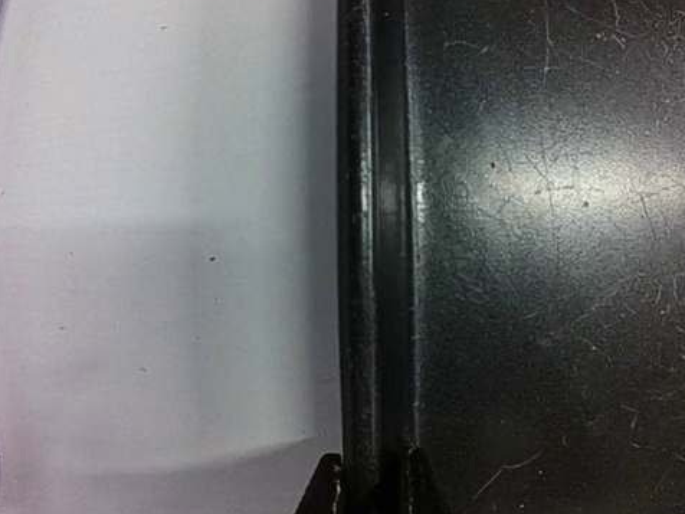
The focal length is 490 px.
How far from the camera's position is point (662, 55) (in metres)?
0.103

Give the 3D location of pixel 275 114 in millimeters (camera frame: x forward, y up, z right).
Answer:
(107, 32, -15)

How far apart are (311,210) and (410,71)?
0.039 m

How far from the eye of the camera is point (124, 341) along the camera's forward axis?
0.356ft

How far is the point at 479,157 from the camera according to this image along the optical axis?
0.105 meters

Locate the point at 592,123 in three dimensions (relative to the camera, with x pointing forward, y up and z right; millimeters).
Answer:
(104, 32, 60)

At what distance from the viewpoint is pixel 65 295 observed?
0.356 ft

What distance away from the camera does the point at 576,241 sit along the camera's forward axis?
0.105 m

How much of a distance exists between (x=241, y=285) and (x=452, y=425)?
0.188ft

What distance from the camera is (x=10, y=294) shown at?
109 millimetres

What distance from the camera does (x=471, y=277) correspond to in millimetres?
105

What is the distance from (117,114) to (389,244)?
0.237ft

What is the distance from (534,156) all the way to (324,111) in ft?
0.161

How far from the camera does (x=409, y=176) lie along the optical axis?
10.5cm

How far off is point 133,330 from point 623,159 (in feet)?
0.410

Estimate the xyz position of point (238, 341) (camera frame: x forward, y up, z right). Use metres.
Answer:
(0.108, -0.019, -0.023)

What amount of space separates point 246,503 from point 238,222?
0.068m

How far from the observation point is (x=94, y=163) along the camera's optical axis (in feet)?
0.354
